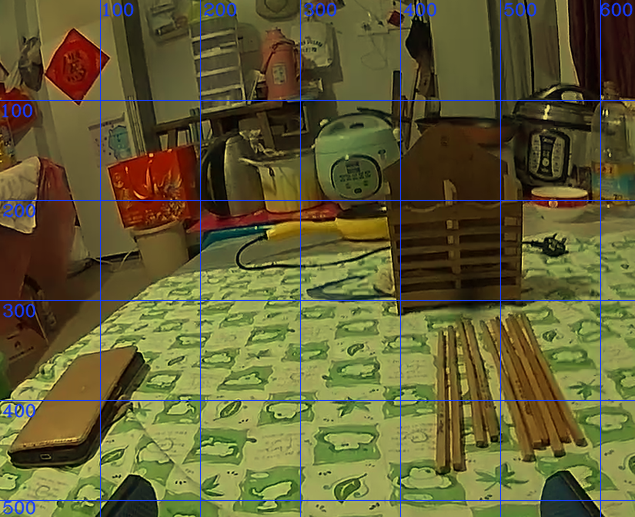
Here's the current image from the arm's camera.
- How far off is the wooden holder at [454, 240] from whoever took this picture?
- 1.6 feet.
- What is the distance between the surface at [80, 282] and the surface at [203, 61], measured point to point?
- 4.6 feet.
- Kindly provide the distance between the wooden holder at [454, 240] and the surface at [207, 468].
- 1.1 feet.
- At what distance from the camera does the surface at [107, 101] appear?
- 7.7 feet.
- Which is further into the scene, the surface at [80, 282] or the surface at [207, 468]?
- The surface at [80, 282].
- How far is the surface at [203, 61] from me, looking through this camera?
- 7.2 feet.
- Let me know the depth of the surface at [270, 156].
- 3.8 feet.
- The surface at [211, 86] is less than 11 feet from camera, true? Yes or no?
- Yes.
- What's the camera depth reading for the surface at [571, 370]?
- 1.1 feet.
